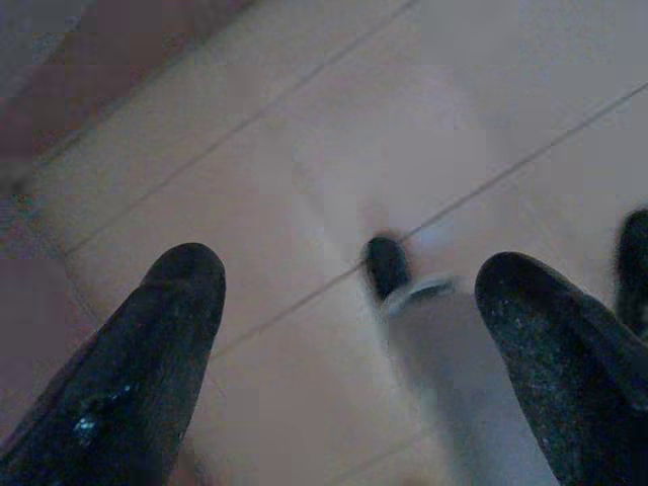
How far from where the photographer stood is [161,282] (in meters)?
0.080

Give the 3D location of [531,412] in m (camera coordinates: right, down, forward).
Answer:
(0.040, 0.034, 0.082)

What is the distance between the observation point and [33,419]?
56 mm

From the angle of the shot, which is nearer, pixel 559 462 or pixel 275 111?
pixel 559 462

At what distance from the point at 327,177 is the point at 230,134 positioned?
0.173 m

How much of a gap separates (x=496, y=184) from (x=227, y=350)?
20.12 inches

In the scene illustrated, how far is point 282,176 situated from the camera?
659mm

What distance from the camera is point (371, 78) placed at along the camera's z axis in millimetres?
625

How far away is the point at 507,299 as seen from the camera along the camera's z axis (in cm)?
8.9

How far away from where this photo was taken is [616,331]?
67 millimetres

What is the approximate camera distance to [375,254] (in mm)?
630

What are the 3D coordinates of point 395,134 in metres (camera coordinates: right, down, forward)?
(0.103, -0.164, 0.627)

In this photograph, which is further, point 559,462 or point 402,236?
point 402,236

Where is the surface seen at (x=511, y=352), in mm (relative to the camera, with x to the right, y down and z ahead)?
(39, 24, 88)

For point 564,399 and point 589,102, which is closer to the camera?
point 564,399

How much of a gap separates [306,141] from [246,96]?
0.119 m

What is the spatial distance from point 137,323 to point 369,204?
59.1 centimetres

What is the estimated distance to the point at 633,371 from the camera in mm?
60

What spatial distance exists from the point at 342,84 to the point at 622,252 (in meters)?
0.486

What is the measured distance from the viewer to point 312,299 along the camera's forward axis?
67.2 cm
